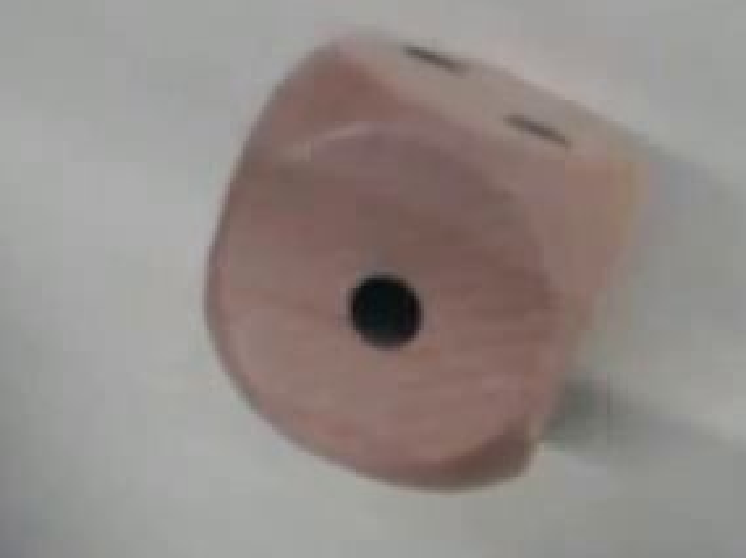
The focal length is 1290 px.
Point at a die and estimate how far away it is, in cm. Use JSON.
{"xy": [427, 221], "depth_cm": 9.4}
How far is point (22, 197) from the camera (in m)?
0.131
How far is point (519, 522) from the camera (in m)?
0.133
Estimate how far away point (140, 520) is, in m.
0.141
